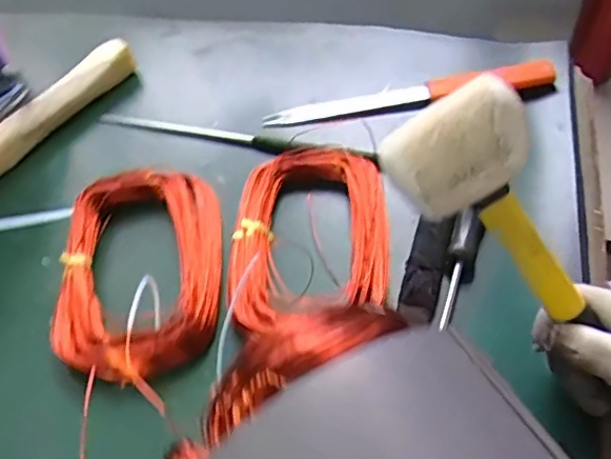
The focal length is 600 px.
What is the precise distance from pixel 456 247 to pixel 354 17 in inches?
39.26

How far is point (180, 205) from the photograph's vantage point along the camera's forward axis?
485 mm

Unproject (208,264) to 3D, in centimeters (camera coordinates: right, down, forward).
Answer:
(-7.4, 2.7, 46.1)

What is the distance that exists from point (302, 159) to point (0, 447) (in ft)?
0.996

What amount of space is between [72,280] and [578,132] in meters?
0.443

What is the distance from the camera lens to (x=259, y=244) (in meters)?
0.461

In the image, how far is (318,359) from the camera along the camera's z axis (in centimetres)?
20.9

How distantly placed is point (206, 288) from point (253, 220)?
0.069 m

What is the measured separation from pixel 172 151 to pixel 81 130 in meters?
0.103

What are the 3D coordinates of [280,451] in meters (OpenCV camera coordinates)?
(-0.008, 0.073, 0.197)

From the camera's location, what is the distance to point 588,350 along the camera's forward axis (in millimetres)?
322

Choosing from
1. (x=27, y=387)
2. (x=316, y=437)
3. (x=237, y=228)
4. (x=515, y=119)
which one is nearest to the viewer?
(x=316, y=437)

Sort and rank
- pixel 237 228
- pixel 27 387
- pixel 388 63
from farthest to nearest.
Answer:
pixel 388 63 > pixel 237 228 > pixel 27 387

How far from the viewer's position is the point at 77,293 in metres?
0.445

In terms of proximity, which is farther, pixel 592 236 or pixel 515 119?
pixel 592 236

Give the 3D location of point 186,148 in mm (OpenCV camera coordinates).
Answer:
(-112, -76, 566)

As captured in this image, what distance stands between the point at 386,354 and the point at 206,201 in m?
0.328

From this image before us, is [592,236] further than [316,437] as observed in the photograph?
Yes

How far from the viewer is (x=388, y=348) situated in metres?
0.208

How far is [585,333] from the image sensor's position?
1.066ft

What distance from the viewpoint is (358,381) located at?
202 millimetres

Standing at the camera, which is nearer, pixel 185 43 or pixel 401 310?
pixel 401 310

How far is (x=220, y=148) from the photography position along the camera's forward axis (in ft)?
1.825
